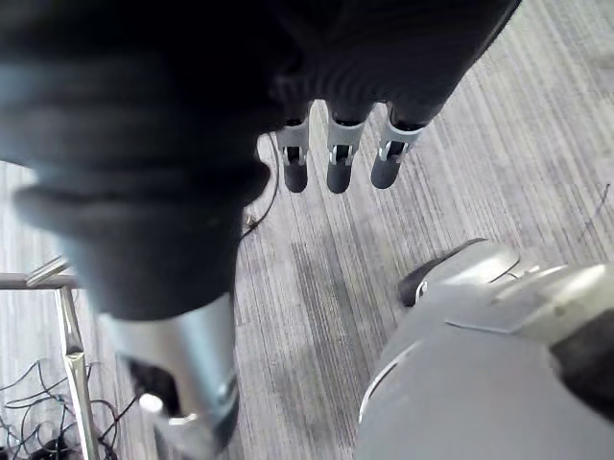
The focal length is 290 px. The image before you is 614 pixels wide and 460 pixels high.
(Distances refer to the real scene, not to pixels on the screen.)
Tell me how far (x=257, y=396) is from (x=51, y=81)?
2.364ft

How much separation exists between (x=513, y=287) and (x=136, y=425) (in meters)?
0.92

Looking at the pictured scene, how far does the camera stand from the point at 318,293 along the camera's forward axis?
2.078ft

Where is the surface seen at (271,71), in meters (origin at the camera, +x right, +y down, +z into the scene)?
(-0.005, -0.030, 0.052)

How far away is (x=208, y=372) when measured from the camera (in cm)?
7.8

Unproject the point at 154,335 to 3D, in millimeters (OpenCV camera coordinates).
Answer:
(-34, 22, 68)

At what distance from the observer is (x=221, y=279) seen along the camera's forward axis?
69mm

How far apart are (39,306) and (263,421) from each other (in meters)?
0.86

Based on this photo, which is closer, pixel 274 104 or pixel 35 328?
pixel 274 104

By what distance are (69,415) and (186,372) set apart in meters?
1.12

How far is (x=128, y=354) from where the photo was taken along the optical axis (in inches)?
2.83

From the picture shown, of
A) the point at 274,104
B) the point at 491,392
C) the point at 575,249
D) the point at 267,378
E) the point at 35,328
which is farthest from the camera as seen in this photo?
the point at 35,328

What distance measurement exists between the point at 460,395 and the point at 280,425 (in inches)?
23.73

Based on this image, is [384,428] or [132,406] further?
[132,406]

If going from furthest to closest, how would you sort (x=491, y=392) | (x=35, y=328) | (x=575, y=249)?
1. (x=35, y=328)
2. (x=575, y=249)
3. (x=491, y=392)

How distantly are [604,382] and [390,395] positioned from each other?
97 millimetres

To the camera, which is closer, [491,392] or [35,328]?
[491,392]

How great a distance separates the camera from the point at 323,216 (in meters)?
0.65

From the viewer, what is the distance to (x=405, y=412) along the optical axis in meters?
0.15

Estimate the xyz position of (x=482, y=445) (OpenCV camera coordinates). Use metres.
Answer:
(0.068, 0.076, 0.107)

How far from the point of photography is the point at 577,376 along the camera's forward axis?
0.370ft

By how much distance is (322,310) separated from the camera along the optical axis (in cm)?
62.7

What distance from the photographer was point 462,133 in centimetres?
56.4
